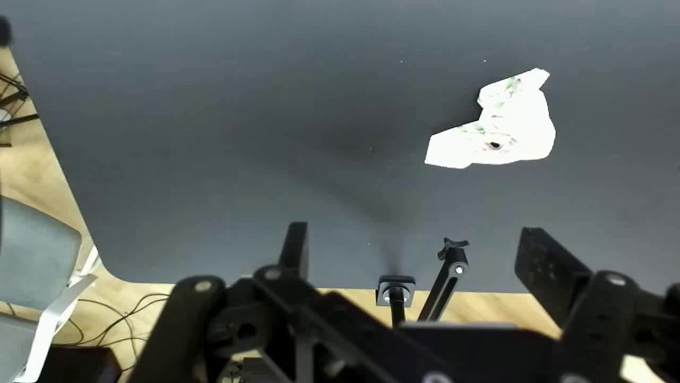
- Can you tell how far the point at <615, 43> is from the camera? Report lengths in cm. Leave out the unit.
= 55.8
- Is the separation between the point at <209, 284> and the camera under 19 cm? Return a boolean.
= True
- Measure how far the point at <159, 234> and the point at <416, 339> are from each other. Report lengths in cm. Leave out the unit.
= 78.6
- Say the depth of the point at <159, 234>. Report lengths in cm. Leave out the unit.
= 77.7
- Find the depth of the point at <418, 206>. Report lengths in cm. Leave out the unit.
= 72.4
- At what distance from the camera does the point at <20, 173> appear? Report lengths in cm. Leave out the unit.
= 175.1
